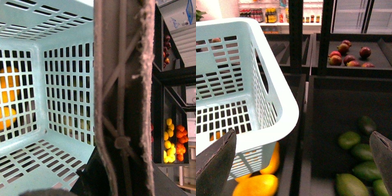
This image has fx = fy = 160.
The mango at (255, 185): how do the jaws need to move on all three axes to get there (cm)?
Left: 8.3 cm / down: 26.2 cm / forward: 13.2 cm.
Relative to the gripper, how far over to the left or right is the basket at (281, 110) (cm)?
Left: 1.7 cm.
